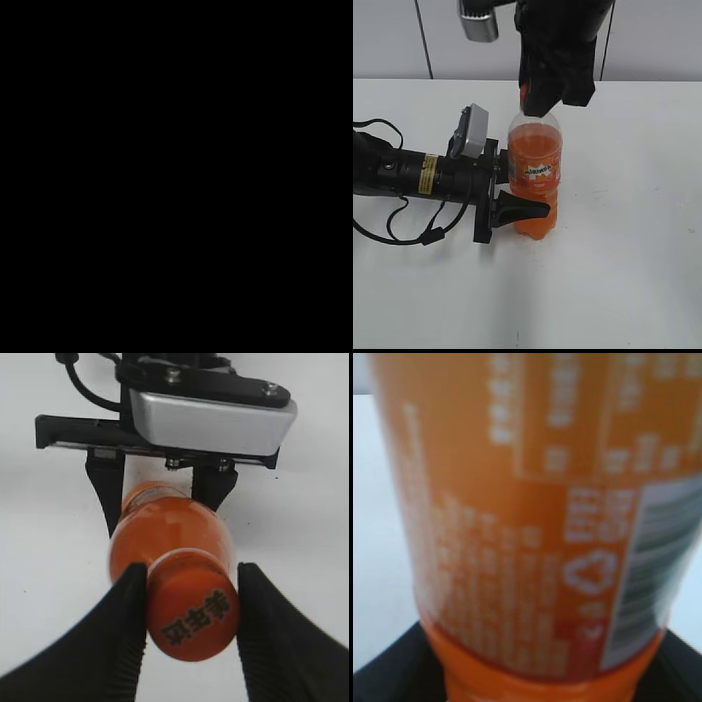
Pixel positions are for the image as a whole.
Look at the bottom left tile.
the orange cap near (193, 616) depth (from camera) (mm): 102
